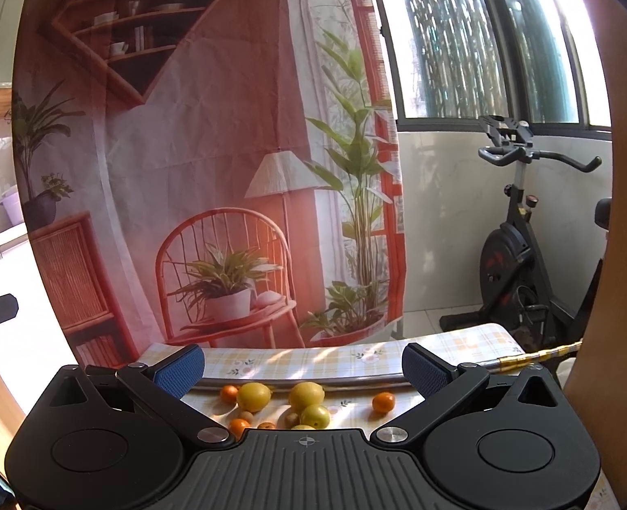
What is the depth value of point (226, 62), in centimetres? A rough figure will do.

around 70 cm

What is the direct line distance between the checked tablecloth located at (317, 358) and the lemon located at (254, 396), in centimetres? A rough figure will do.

around 19 cm

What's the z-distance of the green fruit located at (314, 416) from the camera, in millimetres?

around 429 mm

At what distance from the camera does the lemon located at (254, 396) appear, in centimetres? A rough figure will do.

around 48 cm

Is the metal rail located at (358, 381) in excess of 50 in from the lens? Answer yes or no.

no

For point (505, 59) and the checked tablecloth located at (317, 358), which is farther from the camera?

point (505, 59)

